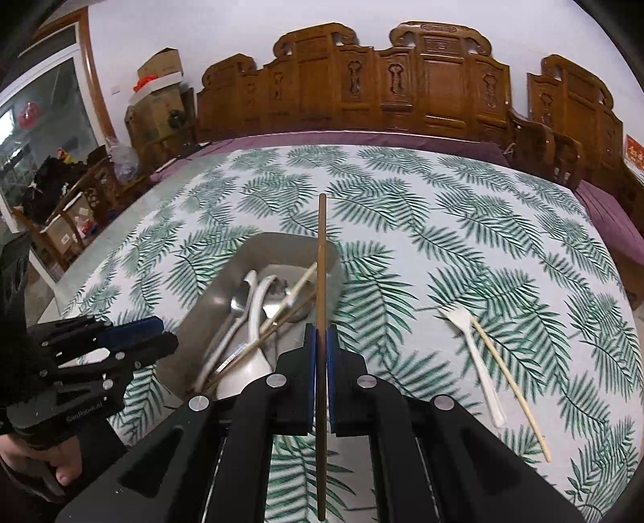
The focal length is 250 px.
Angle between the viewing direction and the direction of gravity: 47 deg
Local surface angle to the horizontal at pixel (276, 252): 87 deg
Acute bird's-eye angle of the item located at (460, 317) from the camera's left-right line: 76 deg
